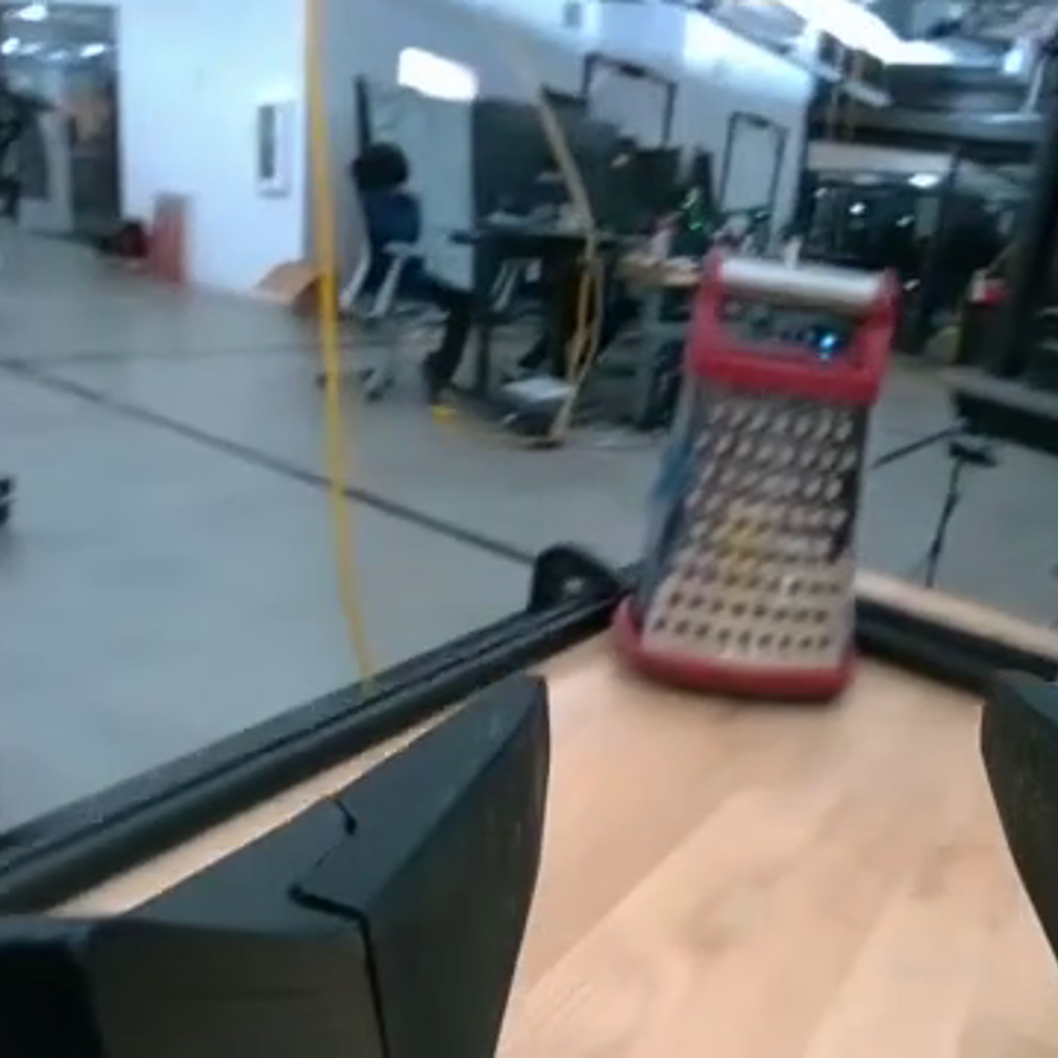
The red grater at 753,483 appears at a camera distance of five hundred fifty-four millimetres.
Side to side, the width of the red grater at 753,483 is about one hundred sixteen millimetres.
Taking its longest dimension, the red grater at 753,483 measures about two hundred fifty millimetres.
